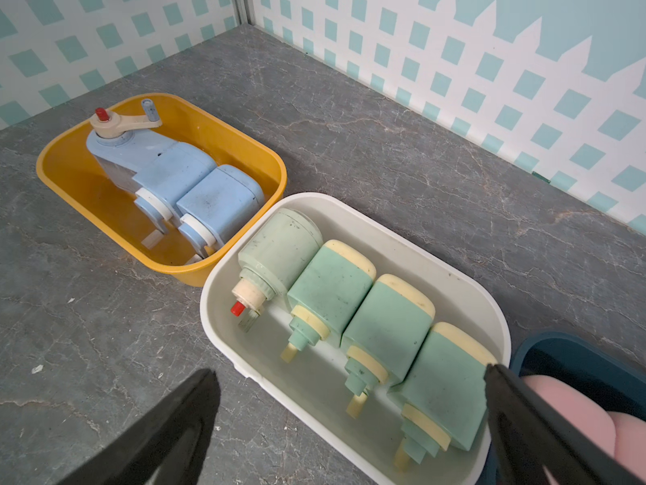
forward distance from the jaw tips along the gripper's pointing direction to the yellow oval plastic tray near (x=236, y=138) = 27.2cm
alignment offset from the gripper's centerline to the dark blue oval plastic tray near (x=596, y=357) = 20.3cm to the right; 9.7cm down
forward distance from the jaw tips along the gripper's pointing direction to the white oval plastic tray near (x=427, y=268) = 16.0cm
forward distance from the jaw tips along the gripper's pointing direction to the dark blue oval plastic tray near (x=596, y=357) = 9.7cm
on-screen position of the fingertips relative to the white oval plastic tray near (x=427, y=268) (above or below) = below
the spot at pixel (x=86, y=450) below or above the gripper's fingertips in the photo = below
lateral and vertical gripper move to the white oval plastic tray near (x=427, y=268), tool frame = 7.5cm to the right; 5.6cm down
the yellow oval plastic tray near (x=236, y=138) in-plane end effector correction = 13.6cm to the left; 4.0cm up
